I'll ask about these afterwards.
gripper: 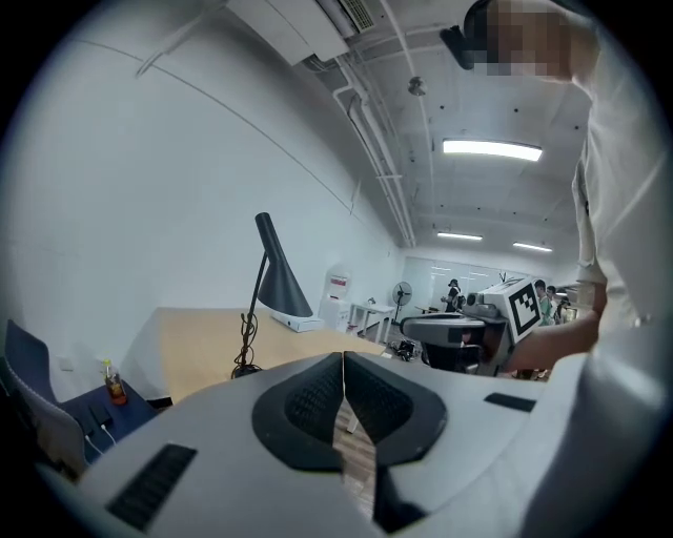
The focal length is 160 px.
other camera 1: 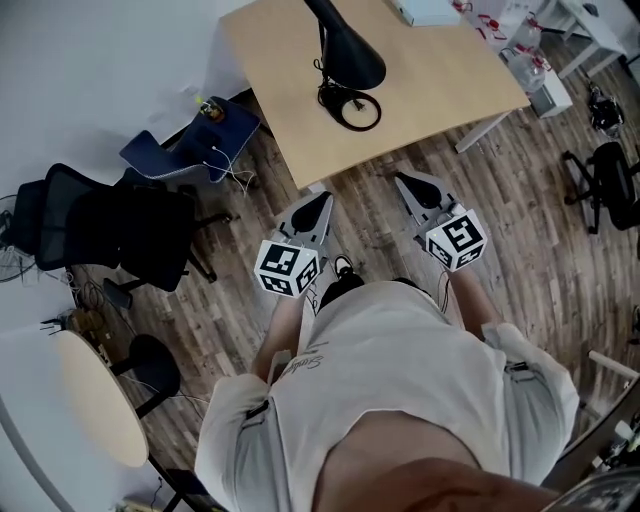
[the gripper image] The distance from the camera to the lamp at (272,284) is 0.37 m.
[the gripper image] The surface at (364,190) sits 2.62 m from the camera.
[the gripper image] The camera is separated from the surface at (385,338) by 3.09 m.
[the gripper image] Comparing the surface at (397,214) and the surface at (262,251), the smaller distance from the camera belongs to the surface at (262,251).
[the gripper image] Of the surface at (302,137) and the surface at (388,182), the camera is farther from the surface at (388,182).
